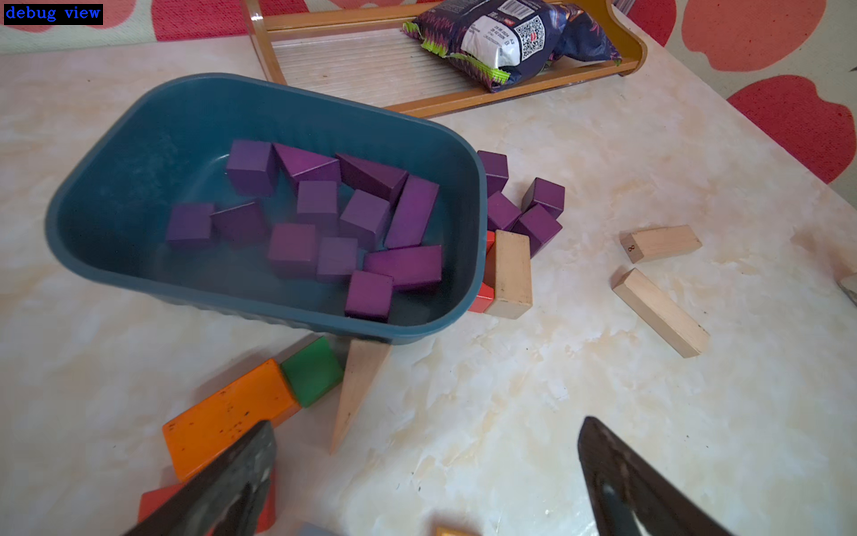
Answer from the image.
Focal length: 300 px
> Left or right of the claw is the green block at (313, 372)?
left
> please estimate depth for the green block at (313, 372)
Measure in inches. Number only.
7.5
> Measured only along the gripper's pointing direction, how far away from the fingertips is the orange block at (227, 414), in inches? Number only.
1.9
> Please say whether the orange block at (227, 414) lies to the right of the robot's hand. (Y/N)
N
